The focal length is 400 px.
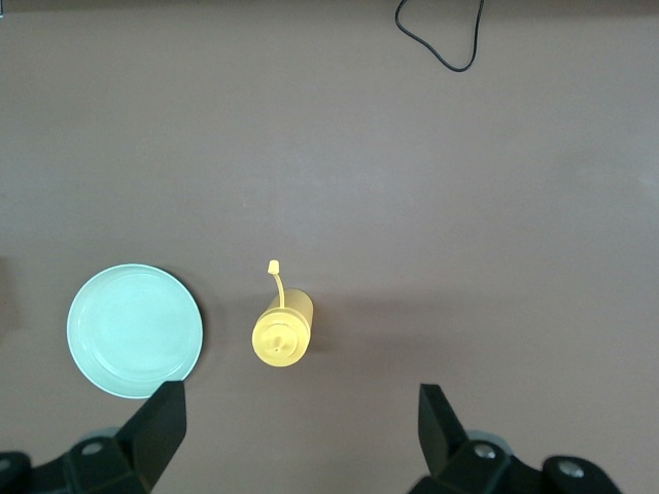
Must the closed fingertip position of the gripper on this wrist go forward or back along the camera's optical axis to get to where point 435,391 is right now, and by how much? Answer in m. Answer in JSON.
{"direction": "back", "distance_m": 0.024}

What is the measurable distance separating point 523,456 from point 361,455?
0.25 meters

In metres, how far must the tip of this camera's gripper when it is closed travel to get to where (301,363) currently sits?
0.45

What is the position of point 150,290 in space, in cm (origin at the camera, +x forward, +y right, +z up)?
(58.8, -26.8, -6.2)

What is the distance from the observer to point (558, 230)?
23.23 inches

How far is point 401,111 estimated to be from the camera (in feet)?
1.92

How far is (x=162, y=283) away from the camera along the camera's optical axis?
585mm

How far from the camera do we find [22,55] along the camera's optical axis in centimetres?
58.3

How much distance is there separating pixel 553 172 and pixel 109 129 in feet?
2.17

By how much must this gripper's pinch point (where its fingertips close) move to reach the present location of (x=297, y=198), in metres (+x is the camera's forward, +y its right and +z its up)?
(0.426, -0.041, 0.135)

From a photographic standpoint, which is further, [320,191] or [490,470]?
[320,191]

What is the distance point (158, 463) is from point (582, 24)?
73.5cm

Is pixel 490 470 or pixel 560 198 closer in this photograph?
pixel 490 470

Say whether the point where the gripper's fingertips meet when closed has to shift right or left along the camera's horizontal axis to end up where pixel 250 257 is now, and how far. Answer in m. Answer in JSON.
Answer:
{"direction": "left", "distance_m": 0.110}

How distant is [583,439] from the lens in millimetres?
603

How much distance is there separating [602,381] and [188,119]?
0.74m

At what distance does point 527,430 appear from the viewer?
60.3 cm

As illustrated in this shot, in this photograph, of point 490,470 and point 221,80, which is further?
point 221,80

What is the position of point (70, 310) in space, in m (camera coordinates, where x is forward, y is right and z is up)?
(0.572, -0.379, -0.089)

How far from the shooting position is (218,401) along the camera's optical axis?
60.4cm

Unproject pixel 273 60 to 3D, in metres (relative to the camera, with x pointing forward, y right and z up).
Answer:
(0.582, -0.086, 0.277)

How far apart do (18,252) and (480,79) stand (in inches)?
29.02

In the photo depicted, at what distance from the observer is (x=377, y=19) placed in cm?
57.9

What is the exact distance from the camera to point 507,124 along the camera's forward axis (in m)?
0.58

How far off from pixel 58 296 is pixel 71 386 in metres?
0.14
